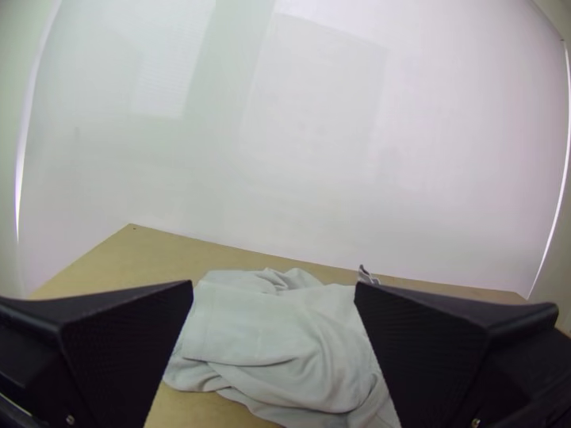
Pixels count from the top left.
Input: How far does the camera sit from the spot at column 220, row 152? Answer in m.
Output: 0.527
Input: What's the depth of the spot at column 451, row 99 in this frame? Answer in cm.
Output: 55.2
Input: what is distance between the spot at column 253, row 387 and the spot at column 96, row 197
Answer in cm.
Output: 53.9
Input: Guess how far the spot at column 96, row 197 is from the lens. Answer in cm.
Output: 50.9
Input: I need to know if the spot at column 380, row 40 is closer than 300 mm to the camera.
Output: no
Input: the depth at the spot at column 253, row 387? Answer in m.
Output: 0.194
